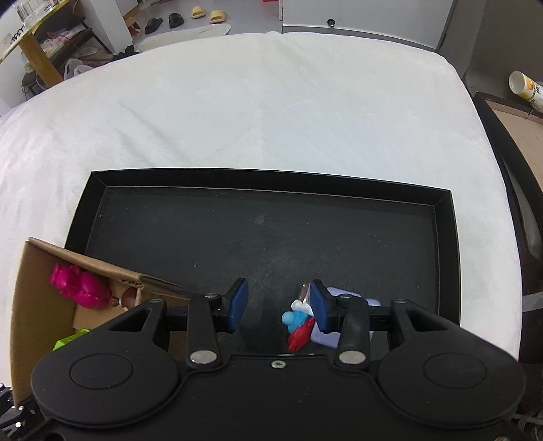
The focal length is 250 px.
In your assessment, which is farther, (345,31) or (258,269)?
(345,31)

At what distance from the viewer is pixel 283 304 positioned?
8.52 inches

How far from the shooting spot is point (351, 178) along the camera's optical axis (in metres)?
0.220

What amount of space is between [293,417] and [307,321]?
0.148 meters

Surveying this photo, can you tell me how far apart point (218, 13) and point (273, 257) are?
1.799m

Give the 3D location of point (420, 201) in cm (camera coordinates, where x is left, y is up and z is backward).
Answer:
(-14.9, 2.4, -23.5)

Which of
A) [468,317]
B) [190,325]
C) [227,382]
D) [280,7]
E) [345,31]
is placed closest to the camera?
[227,382]

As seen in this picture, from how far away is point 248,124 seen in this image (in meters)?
0.301

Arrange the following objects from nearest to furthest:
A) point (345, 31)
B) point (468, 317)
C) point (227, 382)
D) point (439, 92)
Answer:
point (227, 382)
point (468, 317)
point (439, 92)
point (345, 31)

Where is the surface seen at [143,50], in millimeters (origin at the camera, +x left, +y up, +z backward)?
(883, 1136, -1179)

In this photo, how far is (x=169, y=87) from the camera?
0.348 m

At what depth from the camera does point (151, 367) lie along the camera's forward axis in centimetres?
4.8

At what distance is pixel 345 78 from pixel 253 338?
1.187 ft

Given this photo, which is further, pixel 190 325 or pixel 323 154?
pixel 323 154

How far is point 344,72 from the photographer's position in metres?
0.332

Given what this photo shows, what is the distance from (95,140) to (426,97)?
1.748 feet

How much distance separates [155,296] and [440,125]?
38.8cm

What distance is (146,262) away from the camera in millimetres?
236

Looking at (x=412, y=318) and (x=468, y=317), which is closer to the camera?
(x=412, y=318)

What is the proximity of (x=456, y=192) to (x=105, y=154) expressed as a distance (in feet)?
1.578

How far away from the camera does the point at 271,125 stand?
0.980ft

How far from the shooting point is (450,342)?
5.4 cm

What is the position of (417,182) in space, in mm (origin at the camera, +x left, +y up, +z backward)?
(-159, 48, -256)
